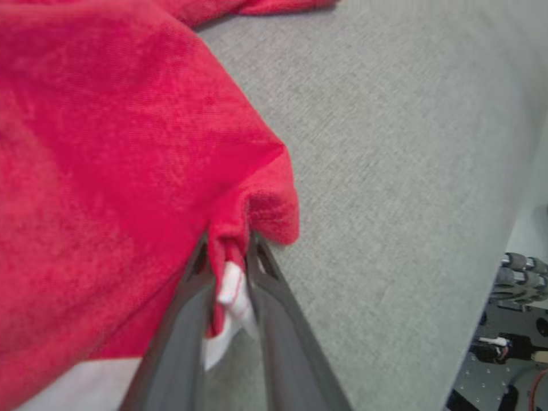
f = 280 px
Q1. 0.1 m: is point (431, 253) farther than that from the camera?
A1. yes

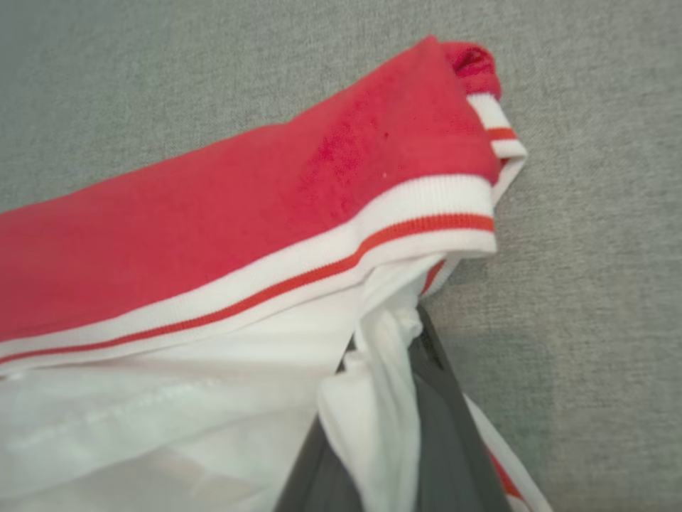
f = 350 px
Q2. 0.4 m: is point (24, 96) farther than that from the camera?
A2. no

